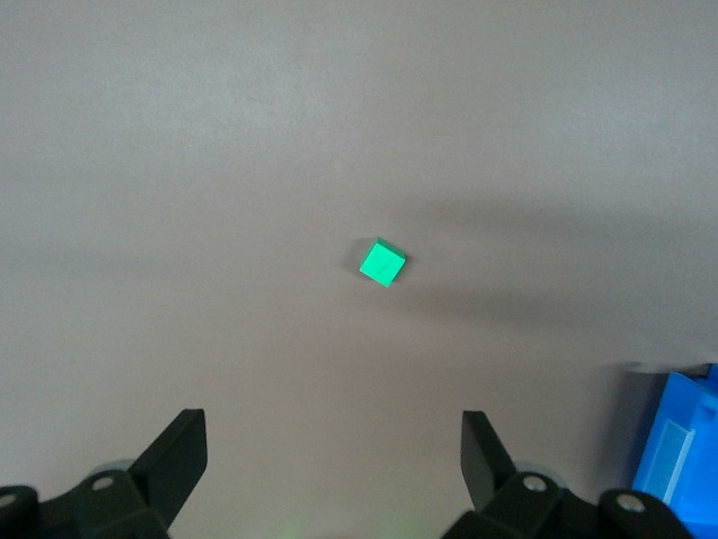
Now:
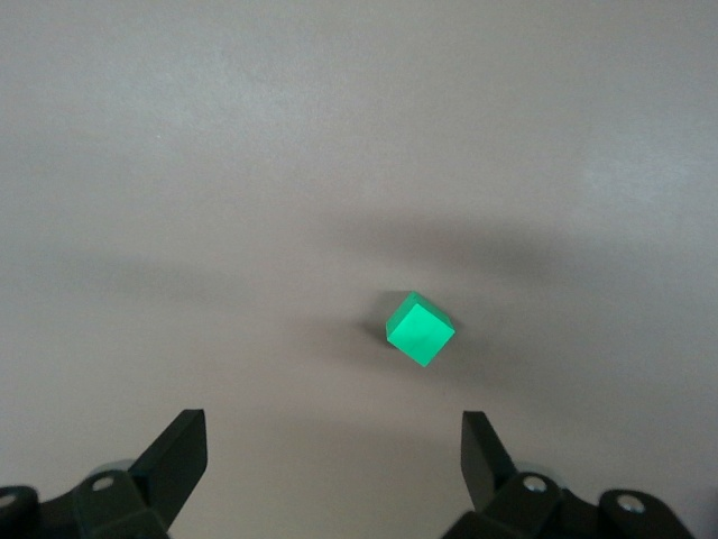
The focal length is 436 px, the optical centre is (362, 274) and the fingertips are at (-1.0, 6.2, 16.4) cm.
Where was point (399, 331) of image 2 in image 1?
[367, 264]
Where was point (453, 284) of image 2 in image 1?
[408, 229]
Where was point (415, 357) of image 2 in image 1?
[380, 280]
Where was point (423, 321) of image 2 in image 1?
[383, 255]
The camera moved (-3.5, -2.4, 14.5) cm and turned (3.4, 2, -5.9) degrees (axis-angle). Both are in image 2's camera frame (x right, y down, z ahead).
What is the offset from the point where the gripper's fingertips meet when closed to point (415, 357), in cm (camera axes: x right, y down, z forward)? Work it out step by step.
Match in image 1: (380, 280)
Lens distortion: small
Corrected for the turn = (380, 280) rotated by (-3.4, -2, 5.9) degrees = (363, 307)
Disparity in x = 363 − 415 = -52 px
Pixels from centre = 363 − 362 = 1 px
Depth = (focal length × move right − pixels from centre × move ahead) ÷ disparity = (436 × (-3.5) − 1 × 14.5) ÷ (-52) = (-1526 − 14.5) ÷ (-52) = -1540.5 ÷ (-52) = 29.6 cm
Right of the camera = (x − centre x) × depth ÷ focal length = (415 − 362) × 29.6 ÷ 436 = 3.6 cm
Down from the camera = (y − centre y) × depth ÷ focal length = (357 − 274) × 29.6 ÷ 436 = 5.6 cm
From the fingertips = (right, down, depth) − fingertips = (3.6, 5.6, 29.6) − (-1.0, 6.2, 16.4) = (4.6, -0.6, 13.2) cm
Is that point where the fingertips would close? no
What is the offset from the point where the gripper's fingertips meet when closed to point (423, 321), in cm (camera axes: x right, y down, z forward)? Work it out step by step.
Match in image 1: (383, 255)
Lens distortion: small
Corrected for the turn = (383, 255) rotated by (-3.4, -2, 5.9) degrees = (368, 282)
Disparity in x = 368 − 423 = -55 px
Pixels from centre = 368 − 362 = 6 px
Depth = (focal length × move right − pixels from centre × move ahead) ÷ disparity = (436 × (-3.5) − 6 × 14.5) ÷ (-55) = (-1526 − 87) ÷ (-55) = -1613 ÷ (-55) = 29.3 cm
Right of the camera = (x − centre x) × depth ÷ focal length = (423 − 362) × 29.3 ÷ 436 = 4.1 cm
Down from the camera = (y − centre y) × depth ÷ focal length = (321 − 274) × 29.3 ÷ 436 = 3.2 cm
From the fingertips = (right, down, depth) − fingertips = (4.1, 3.2, 29.3) − (-1.0, 6.2, 16.4) = (5.1, -3.0, 12.9) cm
Is that point where the fingertips would close? no
